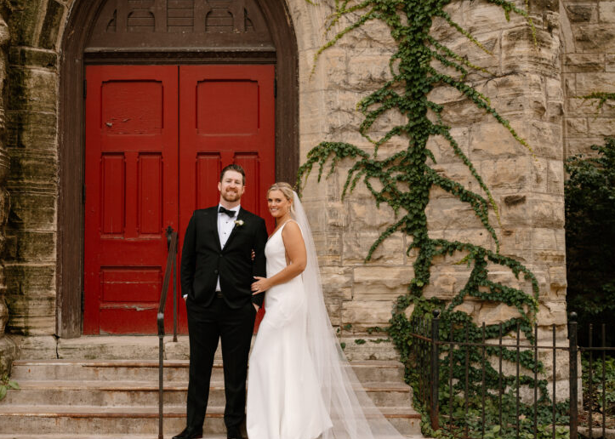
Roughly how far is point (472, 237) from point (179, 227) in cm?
281

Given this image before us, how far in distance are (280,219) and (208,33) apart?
2.61 metres

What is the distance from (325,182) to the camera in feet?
21.3

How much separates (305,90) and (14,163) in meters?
2.81

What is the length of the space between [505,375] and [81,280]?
4.03 metres

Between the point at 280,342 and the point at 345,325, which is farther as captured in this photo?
the point at 345,325

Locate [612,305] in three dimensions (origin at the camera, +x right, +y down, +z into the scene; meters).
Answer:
(3.23, 0.91, 7.50)

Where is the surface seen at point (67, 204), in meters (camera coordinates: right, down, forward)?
(-2.30, -0.14, 6.57)

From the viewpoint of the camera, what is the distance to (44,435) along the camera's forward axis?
5198 mm

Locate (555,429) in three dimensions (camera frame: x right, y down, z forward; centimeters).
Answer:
(179, 152, 510)

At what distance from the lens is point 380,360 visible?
20.8ft

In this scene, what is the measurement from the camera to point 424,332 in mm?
6077

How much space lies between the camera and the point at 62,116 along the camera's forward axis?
661 cm

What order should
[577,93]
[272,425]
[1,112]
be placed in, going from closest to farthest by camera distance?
[272,425]
[1,112]
[577,93]

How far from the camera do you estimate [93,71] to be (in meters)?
6.85

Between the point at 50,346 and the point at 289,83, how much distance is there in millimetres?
3367

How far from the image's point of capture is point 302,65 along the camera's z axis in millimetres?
6700

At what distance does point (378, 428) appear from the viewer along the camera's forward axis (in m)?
5.24

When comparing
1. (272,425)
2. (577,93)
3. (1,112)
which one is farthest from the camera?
(577,93)

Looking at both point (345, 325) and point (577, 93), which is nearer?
point (345, 325)

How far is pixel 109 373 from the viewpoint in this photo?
5.96 meters

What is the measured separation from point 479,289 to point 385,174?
52.6 inches

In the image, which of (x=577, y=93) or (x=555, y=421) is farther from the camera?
(x=577, y=93)
